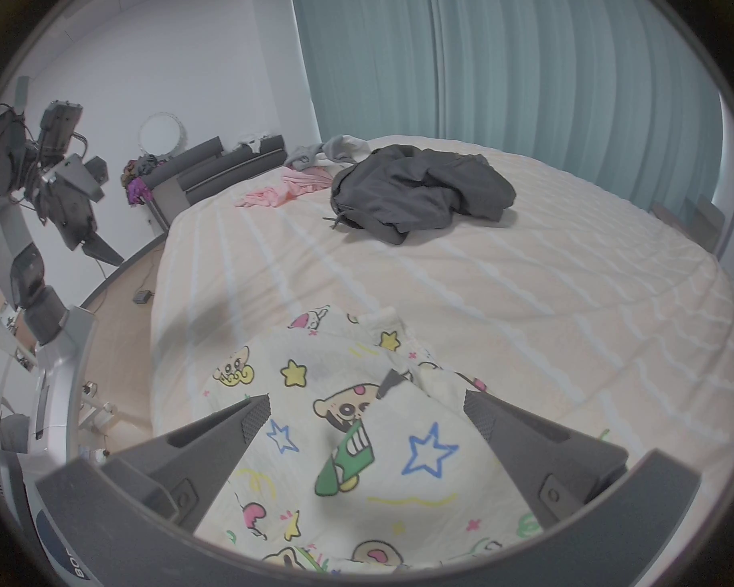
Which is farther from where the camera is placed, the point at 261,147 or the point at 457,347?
the point at 261,147

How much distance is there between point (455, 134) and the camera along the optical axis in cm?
113.8

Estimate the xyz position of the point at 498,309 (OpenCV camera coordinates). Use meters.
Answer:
(0.148, 0.018, 0.211)

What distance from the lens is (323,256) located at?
1.035ft

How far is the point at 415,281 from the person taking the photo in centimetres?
25.6

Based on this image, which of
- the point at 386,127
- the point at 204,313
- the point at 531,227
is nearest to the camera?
the point at 204,313

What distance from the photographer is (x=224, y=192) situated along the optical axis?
76.3 cm

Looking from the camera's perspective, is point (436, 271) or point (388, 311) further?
point (436, 271)

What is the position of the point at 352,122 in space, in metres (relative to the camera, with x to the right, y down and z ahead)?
(-0.134, -1.662, 1.674)

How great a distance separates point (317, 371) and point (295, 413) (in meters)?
0.034

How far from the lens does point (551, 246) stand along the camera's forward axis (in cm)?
27.5

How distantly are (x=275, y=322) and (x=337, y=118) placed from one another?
2.383 meters

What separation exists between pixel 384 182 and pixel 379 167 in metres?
0.049

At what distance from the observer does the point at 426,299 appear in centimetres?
23.5

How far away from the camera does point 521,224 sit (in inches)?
12.79

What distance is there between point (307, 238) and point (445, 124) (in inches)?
57.02

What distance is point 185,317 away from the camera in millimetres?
260

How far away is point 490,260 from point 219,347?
377mm

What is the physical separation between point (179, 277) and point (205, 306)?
173 mm

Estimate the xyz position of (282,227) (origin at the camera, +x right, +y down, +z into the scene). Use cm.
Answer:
(-17.8, -14.0, 40.9)

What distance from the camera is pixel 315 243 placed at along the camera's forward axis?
0.344m

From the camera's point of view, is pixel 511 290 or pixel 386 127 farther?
pixel 386 127

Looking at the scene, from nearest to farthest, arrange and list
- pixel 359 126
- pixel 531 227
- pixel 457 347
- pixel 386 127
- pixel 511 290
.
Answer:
pixel 457 347 → pixel 511 290 → pixel 531 227 → pixel 386 127 → pixel 359 126
